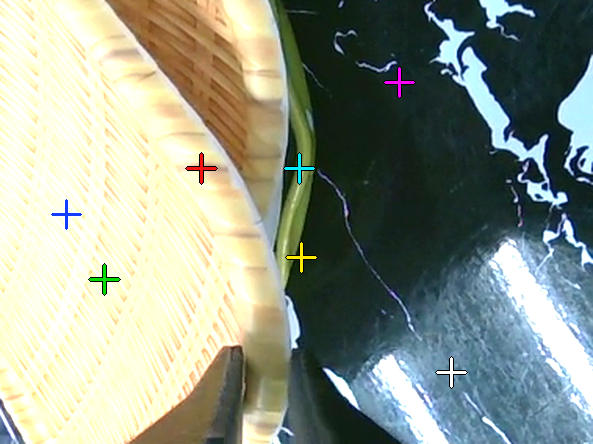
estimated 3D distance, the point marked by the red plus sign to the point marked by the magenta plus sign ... 8 cm
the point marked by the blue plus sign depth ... 22 cm
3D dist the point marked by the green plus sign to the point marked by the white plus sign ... 12 cm
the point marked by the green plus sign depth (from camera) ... 21 cm
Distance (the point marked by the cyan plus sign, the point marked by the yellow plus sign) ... 4 cm
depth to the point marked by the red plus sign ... 13 cm
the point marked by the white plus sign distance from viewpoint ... 20 cm
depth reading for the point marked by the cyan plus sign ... 21 cm
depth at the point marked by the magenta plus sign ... 19 cm
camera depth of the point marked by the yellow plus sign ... 23 cm
